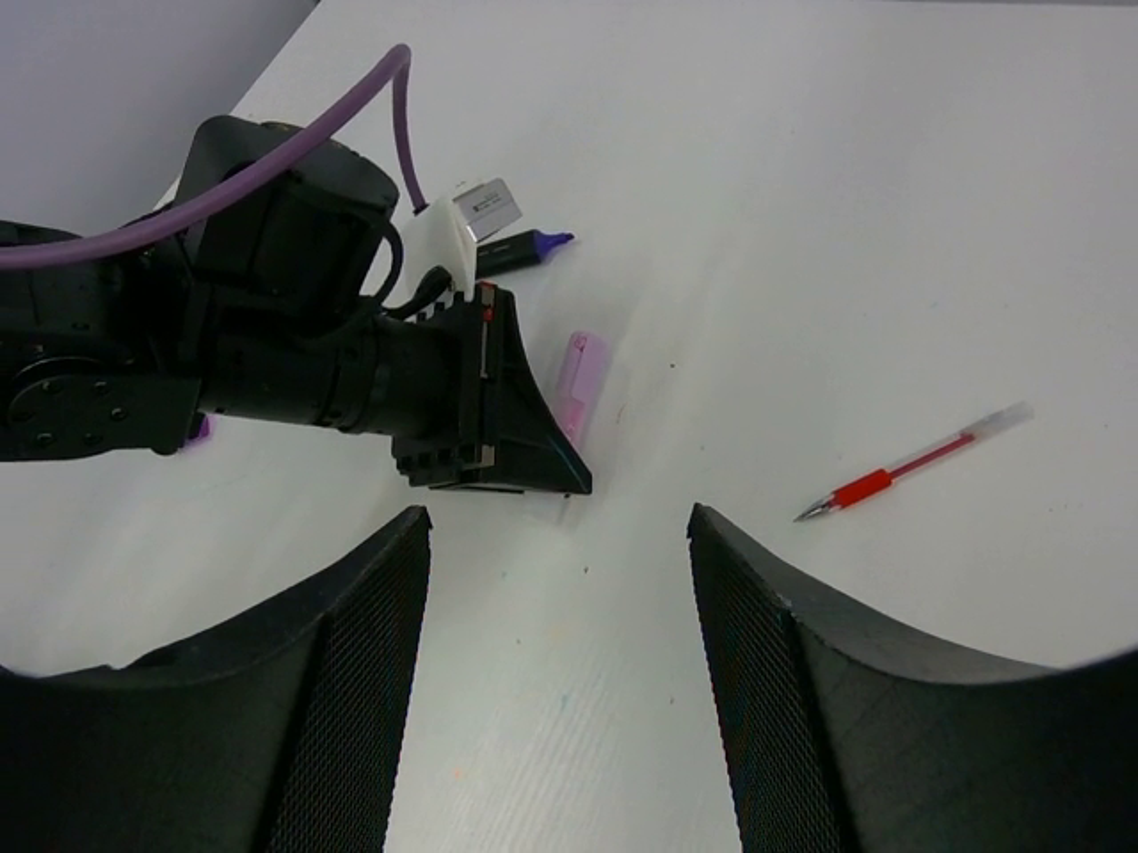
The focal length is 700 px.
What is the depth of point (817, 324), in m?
0.419
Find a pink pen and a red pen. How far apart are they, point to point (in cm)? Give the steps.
Pink pen: pixel (587, 354), depth ≈ 44.6 cm
Red pen: pixel (1005, 418), depth ≈ 36.6 cm
Difference in the image plane ≈ 22.3 cm
Depth difference = 44.6 - 36.6 = 8.0 cm
Distance = sqrt(difference in the image plane^2 + depth difference^2) = sqrt(22.3^2 + 8.0^2) = 23.7 cm
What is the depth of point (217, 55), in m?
0.727
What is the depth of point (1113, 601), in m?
0.317
